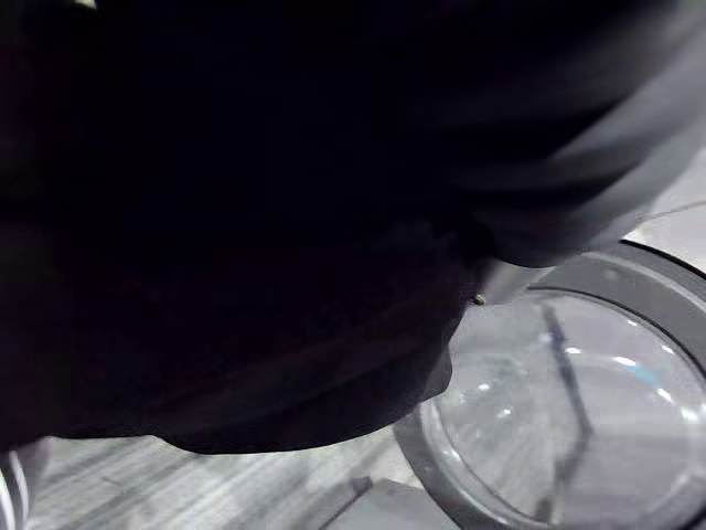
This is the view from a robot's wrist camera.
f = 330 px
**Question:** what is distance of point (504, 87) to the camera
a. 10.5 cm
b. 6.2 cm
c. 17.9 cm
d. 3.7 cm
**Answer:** b

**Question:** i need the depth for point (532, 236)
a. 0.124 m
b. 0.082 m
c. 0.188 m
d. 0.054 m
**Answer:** b

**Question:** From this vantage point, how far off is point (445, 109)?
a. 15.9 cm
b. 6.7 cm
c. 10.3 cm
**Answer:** b

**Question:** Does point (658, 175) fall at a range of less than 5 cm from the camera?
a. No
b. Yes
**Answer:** a

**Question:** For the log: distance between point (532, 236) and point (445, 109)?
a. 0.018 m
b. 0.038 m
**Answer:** b

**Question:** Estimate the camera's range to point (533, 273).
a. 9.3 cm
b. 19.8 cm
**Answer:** a

